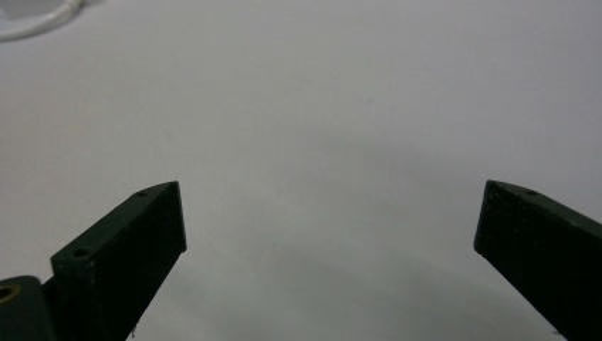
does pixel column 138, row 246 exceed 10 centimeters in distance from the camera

No.

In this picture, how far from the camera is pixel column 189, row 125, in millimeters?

Close to 178 millimeters.

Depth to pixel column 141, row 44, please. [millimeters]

About 240 millimeters.

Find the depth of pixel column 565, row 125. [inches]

Roughly 6.2 inches from the viewpoint.

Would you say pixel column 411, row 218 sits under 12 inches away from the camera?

Yes.

